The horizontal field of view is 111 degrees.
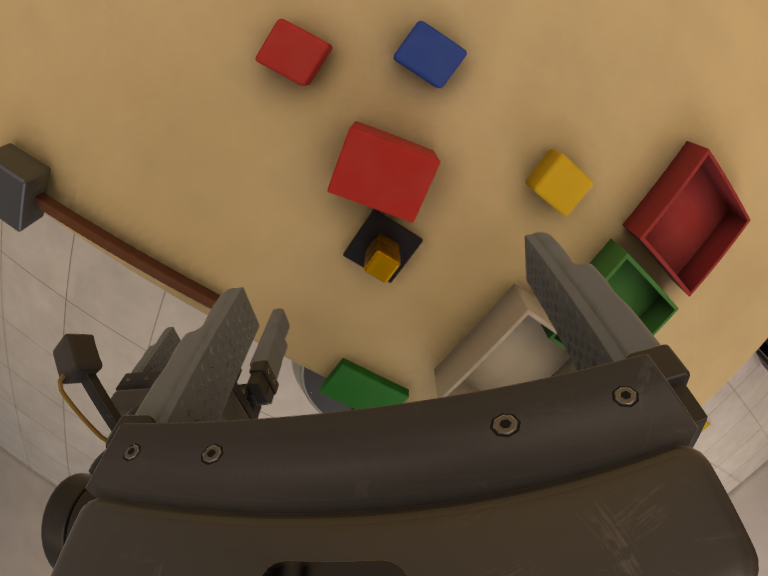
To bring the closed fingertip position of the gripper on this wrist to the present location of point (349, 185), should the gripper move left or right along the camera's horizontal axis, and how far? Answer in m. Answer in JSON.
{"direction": "left", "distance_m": 0.029}

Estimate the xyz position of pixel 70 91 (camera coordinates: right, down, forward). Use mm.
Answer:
(-351, -220, 309)

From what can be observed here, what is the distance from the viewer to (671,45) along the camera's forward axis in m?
0.282

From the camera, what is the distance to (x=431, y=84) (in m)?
0.313

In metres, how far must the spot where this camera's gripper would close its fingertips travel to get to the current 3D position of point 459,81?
0.260

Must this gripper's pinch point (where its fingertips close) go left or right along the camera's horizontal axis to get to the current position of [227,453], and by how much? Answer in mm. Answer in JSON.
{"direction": "left", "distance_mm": 27}

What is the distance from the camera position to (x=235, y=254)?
0.412 m

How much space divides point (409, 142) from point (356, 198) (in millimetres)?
72

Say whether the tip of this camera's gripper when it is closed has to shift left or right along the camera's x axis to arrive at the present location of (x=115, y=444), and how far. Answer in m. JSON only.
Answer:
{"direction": "left", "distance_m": 0.057}

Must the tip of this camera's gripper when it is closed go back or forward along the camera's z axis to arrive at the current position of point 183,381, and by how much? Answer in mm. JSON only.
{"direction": "back", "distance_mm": 48}

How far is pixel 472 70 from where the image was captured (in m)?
0.317

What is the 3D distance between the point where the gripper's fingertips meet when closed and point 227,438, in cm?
9.6

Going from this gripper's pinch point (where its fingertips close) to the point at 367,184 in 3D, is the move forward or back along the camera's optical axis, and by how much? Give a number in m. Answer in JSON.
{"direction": "forward", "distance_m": 0.171}

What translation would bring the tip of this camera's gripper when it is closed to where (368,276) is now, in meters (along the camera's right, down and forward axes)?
(-0.016, -0.010, 0.272)

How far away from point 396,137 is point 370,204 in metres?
0.067

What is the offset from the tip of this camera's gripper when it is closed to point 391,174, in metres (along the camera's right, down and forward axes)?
(0.006, -0.092, 0.167)

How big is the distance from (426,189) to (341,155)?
0.250 ft

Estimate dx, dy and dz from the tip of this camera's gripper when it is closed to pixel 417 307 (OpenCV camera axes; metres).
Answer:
(0.038, 0.024, 0.291)

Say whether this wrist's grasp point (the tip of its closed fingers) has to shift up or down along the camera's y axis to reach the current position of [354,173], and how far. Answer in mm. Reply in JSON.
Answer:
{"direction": "up", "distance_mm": 93}

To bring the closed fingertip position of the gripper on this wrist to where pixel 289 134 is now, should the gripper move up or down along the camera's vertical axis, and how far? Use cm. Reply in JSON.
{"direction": "up", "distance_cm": 14.3}
